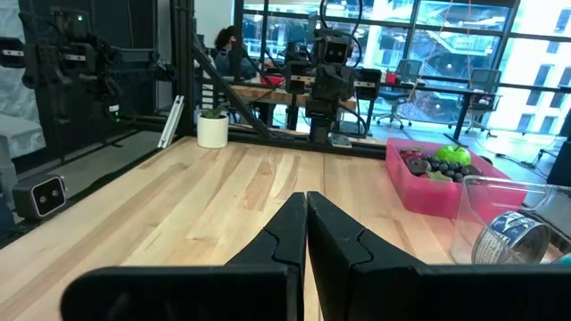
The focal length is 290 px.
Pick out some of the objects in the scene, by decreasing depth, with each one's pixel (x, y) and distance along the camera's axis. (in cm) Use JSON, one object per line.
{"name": "office chair", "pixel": [408, 70], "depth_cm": 459.6}
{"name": "office chair", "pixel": [487, 80], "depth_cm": 452.7}
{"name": "white potted plant", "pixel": [212, 126], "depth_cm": 69.6}
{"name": "black camera", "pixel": [72, 23], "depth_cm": 65.9}
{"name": "green apple", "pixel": [451, 153], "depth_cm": 62.4}
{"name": "dark grape bunch", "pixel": [456, 171], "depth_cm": 55.4}
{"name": "pink plastic bin", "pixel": [427, 196], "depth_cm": 48.2}
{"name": "clear plastic container", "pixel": [498, 221], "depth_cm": 32.8}
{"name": "metal can", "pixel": [511, 237], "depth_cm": 31.0}

